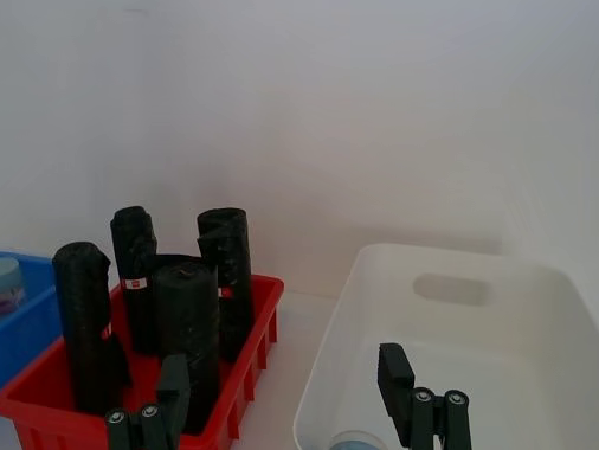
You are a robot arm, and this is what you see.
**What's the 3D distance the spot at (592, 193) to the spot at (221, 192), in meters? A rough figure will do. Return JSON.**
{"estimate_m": 0.42}

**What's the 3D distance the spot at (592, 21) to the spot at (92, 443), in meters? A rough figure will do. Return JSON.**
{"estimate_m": 0.56}

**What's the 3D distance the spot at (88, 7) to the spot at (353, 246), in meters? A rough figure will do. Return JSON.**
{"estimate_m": 0.43}

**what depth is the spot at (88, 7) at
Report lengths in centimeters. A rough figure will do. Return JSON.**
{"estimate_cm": 54}

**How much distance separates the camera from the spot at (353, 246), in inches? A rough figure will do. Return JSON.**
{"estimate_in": 23}

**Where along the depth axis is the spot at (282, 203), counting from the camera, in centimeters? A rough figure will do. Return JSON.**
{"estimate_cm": 59}

